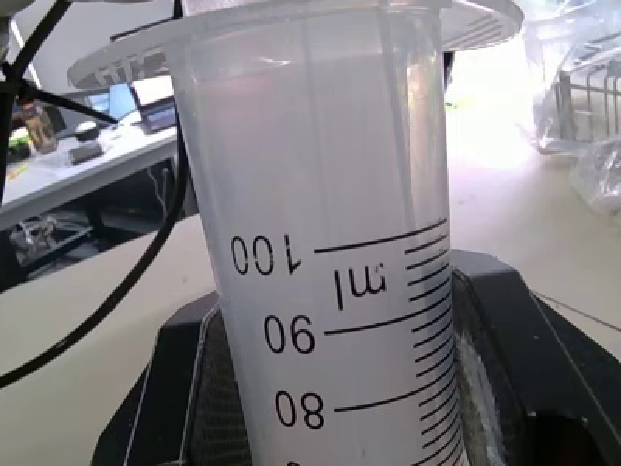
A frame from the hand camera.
the syringe at pixel <329, 283> distance to camera (cm): 7.3
depth to the spot at pixel <272, 193> (cm): 7.2
the spot at pixel <520, 67> distance to camera (cm): 57.0
distance from the spot at pixel <249, 249> to the syringe at pixel <329, 283> (cm): 1.1
d(the spot at pixel <340, 407>, the spot at pixel <272, 193>) (cm): 2.8
camera depth of the spot at pixel <249, 249> (cm): 7.5
the spot at pixel <340, 407> camera distance (cm): 7.6
